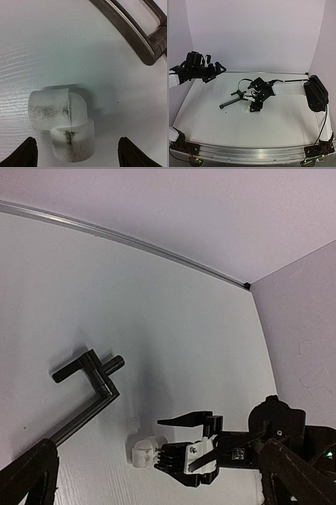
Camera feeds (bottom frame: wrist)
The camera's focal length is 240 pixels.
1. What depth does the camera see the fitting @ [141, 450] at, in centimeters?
34.2 cm
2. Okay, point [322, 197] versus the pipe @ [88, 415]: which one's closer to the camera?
the pipe @ [88, 415]
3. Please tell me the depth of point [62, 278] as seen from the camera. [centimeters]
38.0 cm
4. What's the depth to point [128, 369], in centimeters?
41.3 cm
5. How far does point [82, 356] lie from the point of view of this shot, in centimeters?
33.8 cm
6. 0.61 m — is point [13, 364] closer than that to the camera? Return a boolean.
true
